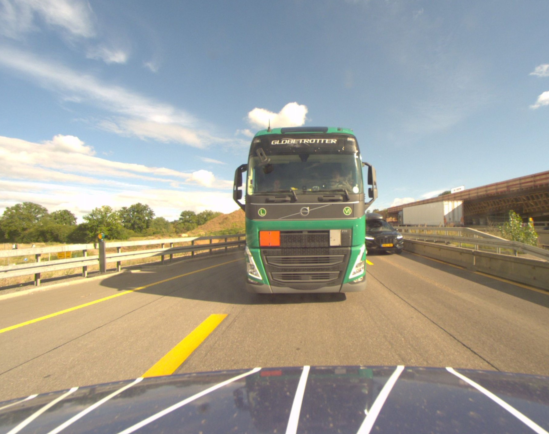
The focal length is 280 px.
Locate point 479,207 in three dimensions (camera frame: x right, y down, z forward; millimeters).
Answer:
(31925, -1487, 39466)

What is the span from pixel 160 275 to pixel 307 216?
25.5 feet

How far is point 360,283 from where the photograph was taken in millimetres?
5500

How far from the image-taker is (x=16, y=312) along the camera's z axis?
6664mm

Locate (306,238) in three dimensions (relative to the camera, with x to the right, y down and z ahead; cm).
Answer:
(61, 39, 506)

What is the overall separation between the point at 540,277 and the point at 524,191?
3154 centimetres

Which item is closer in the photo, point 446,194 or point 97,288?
point 97,288

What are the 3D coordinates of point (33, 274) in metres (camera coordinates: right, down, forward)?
(-6.64, 1.62, 8.63)

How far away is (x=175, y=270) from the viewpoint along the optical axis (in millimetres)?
11801

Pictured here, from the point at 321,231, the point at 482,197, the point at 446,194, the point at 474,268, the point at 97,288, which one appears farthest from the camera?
the point at 446,194

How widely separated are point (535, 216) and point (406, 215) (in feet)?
59.4

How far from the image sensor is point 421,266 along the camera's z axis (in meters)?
9.60

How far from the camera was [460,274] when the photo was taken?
7.83m

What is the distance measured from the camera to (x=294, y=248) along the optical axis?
517 cm

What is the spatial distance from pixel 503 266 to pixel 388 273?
3161 mm

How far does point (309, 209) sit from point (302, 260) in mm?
1021

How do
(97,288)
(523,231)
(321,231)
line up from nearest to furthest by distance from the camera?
(321,231), (97,288), (523,231)

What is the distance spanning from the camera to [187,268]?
1255 cm

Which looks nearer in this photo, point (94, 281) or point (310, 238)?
point (310, 238)

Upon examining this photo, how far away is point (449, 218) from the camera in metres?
31.5

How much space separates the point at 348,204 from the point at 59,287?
30.4 feet

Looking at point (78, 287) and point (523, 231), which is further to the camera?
point (523, 231)

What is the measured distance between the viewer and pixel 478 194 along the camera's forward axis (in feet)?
112
